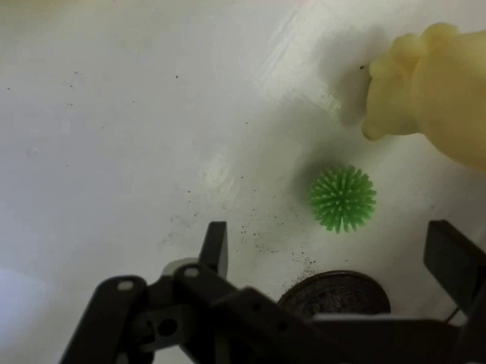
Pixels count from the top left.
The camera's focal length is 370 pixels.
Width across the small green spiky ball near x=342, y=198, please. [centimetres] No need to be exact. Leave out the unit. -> 4
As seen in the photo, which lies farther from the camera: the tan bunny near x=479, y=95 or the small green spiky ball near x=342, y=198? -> small green spiky ball
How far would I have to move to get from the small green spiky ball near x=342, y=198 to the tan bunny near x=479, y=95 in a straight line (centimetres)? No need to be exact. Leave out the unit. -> 9
